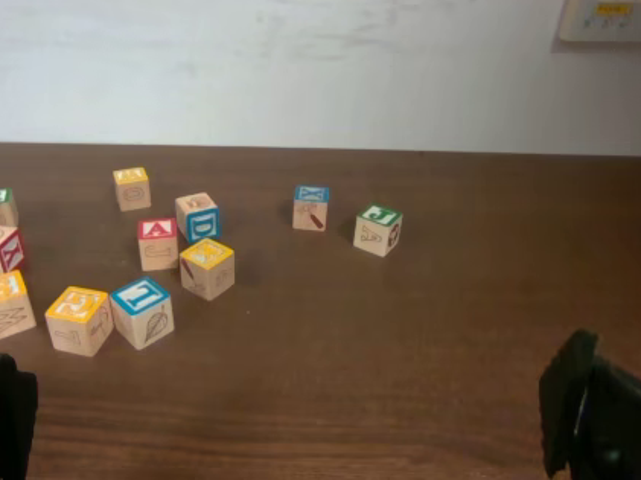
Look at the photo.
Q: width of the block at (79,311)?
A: The block at (79,311): about 4.4 centimeters.
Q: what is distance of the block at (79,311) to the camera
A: 31.8 centimeters or so.
